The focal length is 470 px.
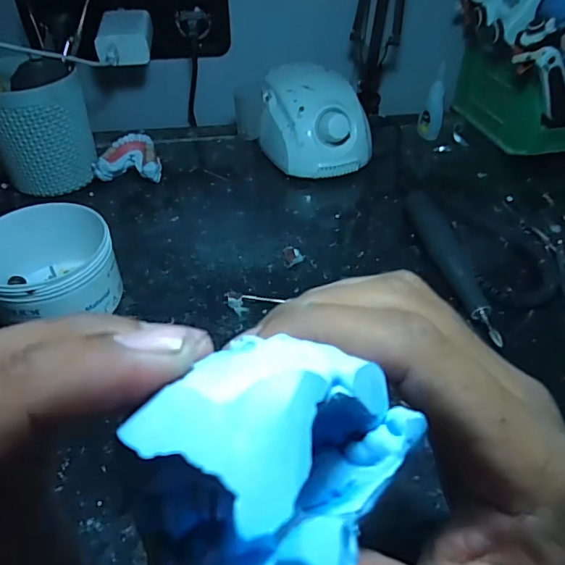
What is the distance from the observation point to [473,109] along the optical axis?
60.4cm

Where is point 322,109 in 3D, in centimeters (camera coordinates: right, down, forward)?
(4.1, -17.6, 47.5)

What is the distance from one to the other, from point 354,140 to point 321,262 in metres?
0.156

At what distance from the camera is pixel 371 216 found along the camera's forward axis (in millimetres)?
455

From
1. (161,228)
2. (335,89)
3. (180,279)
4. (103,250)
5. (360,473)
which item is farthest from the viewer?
(335,89)

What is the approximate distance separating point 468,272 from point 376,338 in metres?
0.294

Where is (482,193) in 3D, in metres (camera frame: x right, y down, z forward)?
(0.212, -0.094, 0.492)

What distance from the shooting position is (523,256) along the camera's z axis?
16.18 inches

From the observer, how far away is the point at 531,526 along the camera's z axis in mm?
110

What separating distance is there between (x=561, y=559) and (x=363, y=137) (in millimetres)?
441

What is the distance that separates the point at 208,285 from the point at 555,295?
0.280 meters

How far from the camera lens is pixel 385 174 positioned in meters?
0.519

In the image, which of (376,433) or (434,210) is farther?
(434,210)

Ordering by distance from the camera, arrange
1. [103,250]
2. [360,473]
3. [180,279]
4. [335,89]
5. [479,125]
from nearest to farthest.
[360,473] < [103,250] < [180,279] < [335,89] < [479,125]

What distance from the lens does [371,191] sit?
1.614 ft

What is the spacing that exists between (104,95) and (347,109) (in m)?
0.293

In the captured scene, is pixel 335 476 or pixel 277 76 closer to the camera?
pixel 335 476

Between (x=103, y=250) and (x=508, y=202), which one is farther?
(x=508, y=202)

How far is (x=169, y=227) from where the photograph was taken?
0.440m

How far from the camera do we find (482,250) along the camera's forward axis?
423 mm

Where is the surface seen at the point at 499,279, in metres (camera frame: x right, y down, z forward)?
(0.184, -0.002, 0.395)

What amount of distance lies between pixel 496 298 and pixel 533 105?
26.3 cm

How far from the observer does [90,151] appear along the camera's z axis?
18.47 inches
